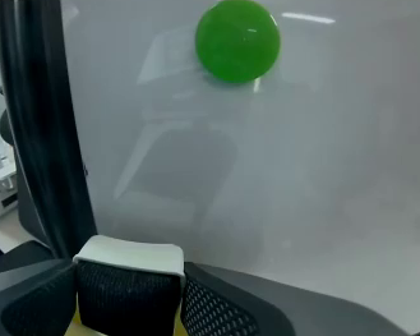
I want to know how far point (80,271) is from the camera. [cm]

It's roughly 8.0 centimetres from the lens.

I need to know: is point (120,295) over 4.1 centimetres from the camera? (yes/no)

Yes

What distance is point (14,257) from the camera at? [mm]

Somewhere near 542 millimetres.

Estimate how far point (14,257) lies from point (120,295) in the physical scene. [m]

About 1.017 metres.

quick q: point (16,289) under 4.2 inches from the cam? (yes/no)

Yes

